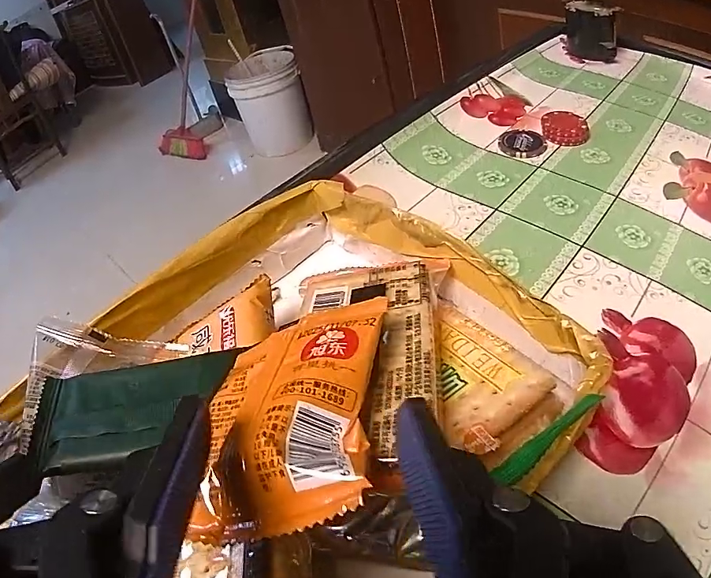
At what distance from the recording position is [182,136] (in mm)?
2104

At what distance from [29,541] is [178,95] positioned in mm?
3192

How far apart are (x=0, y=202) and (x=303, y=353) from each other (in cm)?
311.8

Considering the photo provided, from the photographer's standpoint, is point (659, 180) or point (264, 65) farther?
point (264, 65)

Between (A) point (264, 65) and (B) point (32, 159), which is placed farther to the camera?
(B) point (32, 159)

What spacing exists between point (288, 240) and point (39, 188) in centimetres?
277.0

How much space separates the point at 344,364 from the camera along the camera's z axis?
13.9 cm

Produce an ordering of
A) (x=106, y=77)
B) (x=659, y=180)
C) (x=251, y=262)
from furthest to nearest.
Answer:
(x=106, y=77)
(x=659, y=180)
(x=251, y=262)

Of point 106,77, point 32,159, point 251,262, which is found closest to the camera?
point 251,262

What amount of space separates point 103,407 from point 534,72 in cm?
44.9

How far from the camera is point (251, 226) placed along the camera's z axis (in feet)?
0.820

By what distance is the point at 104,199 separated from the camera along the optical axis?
6.635ft

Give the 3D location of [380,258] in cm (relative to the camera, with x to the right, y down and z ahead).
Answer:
(1.3, -1.6, 25.6)

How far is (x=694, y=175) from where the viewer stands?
0.280 metres

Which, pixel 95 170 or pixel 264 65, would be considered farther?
pixel 95 170

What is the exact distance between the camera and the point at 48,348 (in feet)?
0.641

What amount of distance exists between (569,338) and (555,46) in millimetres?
422

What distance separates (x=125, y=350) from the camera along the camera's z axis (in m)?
0.214

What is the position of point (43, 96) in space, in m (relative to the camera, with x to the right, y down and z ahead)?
(-1.967, -1.249, 2.465)

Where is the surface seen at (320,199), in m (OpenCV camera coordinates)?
(-0.019, -0.048, 0.261)

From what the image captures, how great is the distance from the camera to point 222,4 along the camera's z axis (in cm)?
173.3

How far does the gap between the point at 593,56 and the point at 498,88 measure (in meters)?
0.146

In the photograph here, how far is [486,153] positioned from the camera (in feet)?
1.099
